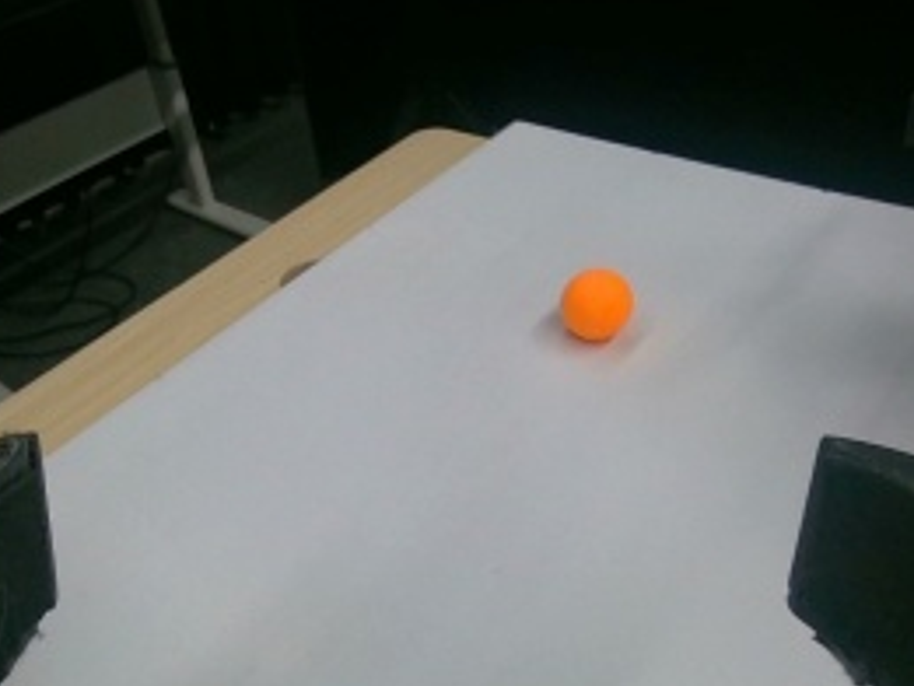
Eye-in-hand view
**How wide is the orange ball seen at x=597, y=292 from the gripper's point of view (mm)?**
38

